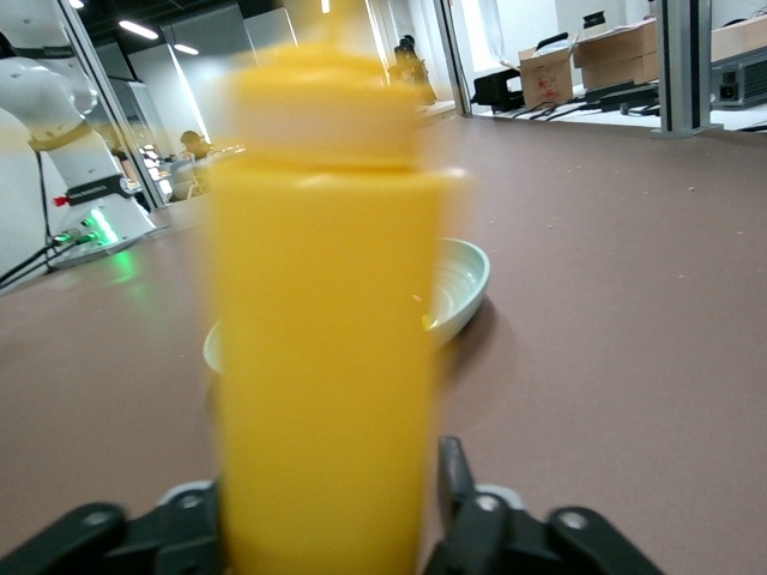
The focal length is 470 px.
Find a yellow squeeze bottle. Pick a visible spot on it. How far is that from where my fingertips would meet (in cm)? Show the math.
Where the fingertips would meet: at (355, 458), depth ≈ 16.4 cm
Yellow squeeze bottle: at (328, 212), depth ≈ 8.6 cm
Forward = object depth - fingertip depth = 8.6 - 16.4 = -7.8 cm
Right of the fingertips ≈ 0.0 cm
Down from the fingertips ≈ -7.4 cm
Straight-line distance = √(forward² + right² + down²) = √((-7.8)² + 0.0² + (-7.4)²) = 10.8 cm
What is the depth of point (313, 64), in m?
0.09
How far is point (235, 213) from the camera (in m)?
0.09
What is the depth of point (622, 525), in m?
0.15
